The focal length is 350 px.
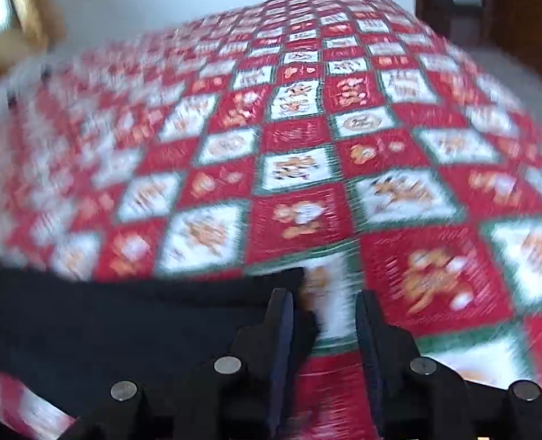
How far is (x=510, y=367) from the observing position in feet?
0.49

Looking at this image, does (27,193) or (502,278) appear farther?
(27,193)

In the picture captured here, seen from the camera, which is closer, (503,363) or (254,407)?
(254,407)

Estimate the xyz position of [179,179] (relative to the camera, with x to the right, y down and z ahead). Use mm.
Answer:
(-123, -52, 450)

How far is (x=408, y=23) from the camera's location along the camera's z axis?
2.742ft

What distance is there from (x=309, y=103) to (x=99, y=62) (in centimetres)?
113.8

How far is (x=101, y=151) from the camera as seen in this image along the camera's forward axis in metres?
0.61

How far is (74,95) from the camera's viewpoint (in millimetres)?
944

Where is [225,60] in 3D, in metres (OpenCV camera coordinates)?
(-0.123, -0.392, 0.790)

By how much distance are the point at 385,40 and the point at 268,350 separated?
0.84 meters

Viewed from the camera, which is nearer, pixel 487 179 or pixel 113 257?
pixel 487 179

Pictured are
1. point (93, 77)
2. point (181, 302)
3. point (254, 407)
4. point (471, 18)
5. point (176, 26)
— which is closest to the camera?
point (254, 407)

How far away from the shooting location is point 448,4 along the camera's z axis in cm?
304.7

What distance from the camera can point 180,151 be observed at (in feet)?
1.69

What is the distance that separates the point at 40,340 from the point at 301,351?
0.31 m

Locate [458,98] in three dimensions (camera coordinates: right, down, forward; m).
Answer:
(0.308, -0.203, 0.488)

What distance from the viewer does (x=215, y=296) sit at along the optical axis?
0.28 metres

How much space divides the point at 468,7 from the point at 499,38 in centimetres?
148.2

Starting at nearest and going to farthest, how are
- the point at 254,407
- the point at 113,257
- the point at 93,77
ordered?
the point at 254,407, the point at 113,257, the point at 93,77

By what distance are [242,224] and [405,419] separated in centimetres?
28.8

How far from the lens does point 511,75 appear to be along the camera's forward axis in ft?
6.07

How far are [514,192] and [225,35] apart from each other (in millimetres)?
1033

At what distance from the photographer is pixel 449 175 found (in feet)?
1.01
